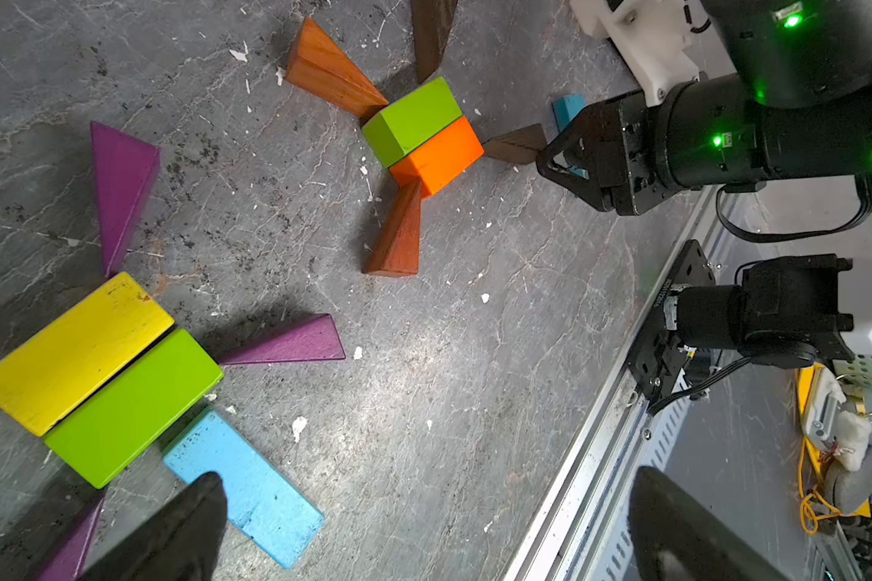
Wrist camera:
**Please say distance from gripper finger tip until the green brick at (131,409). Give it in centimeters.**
14.5 centimeters

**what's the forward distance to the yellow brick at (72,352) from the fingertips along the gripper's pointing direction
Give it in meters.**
0.068 meters

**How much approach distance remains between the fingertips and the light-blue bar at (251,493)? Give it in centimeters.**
7.3 centimeters

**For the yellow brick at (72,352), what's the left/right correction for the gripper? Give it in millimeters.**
left 141 millimeters

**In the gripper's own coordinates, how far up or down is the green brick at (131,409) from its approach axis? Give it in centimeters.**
down 3.8 centimeters

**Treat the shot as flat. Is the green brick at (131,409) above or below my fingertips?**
above

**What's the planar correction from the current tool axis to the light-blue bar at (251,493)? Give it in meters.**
left 0.089 meters / down 0.100 meters

